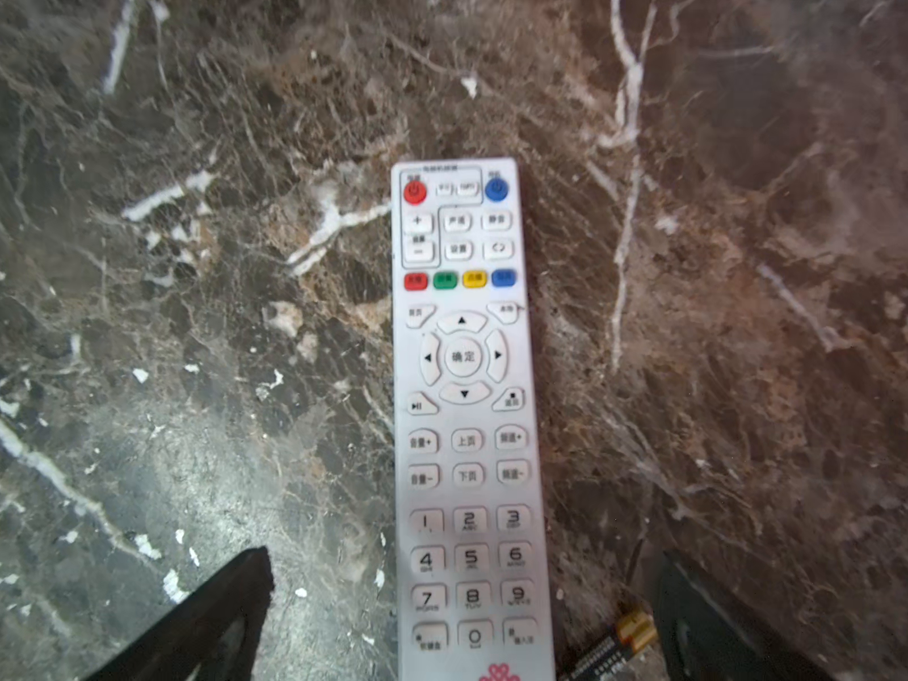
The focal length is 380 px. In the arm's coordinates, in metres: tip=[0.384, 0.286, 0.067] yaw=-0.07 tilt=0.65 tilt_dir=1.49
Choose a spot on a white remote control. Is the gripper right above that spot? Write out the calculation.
White remote control: at (475, 630)
Where the gripper would land: (453, 534)
Gap right in the picture ~ 0.007 m
Gap up in the picture ~ -0.028 m
Picture right, in the arm's axes = (cos(yaw), sin(yaw)) = (cos(-0.07), sin(-0.07)) = (0.998, -0.070)
Picture up, in the arm's axes = (-sin(yaw), cos(yaw)) = (0.070, 0.998)
Move = gap right * picture right + gap up * picture up = 0.007 * (0.998, -0.070) + (-0.028) * (0.070, 0.998) = (0.005, -0.028) m
New position = tip + move = (0.384, 0.286) + (0.005, -0.028) = (0.389, 0.258) m
Distance to move = sqrt(0.005**2 + (-0.028)**2) = 0.028 m
Lined up (within 0.02 m)? 0.028 >= 0.02, so no
